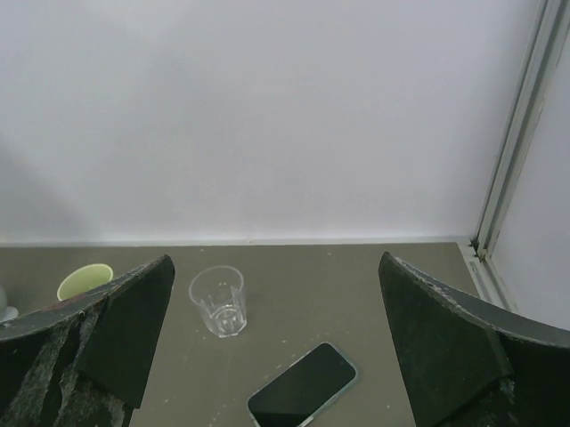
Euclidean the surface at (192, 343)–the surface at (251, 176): 31.8 cm
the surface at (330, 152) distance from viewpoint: 63.2 cm
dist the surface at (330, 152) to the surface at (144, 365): 55.6 cm
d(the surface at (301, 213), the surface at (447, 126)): 31.1 cm
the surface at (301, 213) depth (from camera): 71.8 cm
